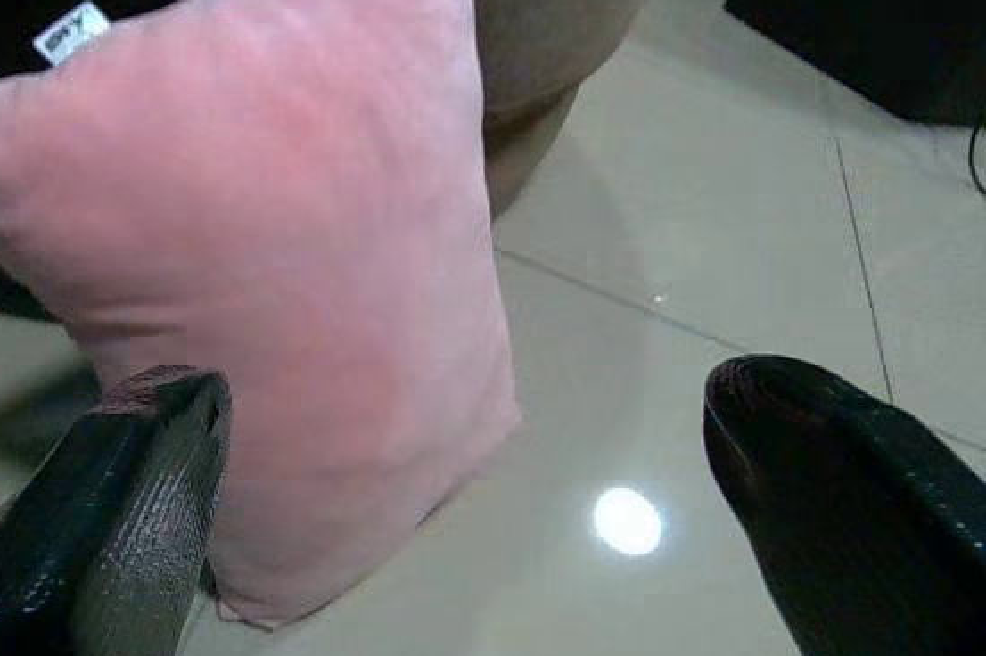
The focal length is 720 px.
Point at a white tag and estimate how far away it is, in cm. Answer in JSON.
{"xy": [84, 24], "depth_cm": 30.9}
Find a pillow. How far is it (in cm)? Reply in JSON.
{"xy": [239, 189], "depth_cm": 30.9}
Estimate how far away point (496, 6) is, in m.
0.466
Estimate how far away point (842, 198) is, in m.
1.045
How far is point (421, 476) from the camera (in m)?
0.458
